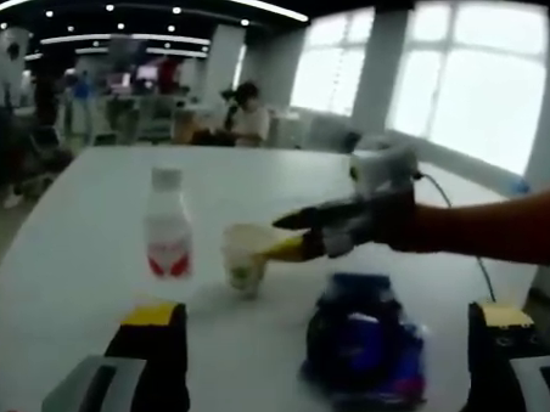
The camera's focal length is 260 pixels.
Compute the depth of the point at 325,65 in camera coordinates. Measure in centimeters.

about 369.5 cm

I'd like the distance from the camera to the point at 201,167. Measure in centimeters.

about 83.0 cm

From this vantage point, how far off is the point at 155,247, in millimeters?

about 239 mm

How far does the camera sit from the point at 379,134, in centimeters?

about 290.3 cm

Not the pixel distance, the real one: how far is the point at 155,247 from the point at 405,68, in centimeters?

about 320.0 cm

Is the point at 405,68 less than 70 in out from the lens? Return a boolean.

false

